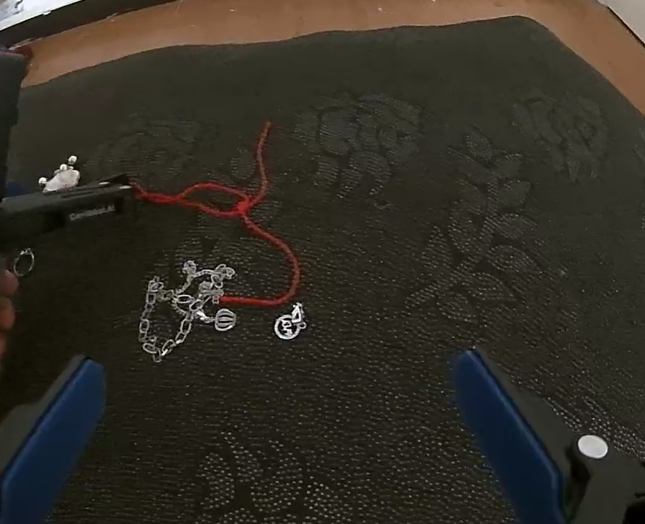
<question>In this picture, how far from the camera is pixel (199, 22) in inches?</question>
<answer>47.7</answer>
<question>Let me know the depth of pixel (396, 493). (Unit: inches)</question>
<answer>7.4</answer>
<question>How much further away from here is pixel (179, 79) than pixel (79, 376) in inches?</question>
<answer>10.0</answer>
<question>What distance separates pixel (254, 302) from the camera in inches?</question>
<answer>9.4</answer>
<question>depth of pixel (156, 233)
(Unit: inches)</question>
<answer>10.5</answer>
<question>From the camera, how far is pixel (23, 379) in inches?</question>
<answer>8.6</answer>
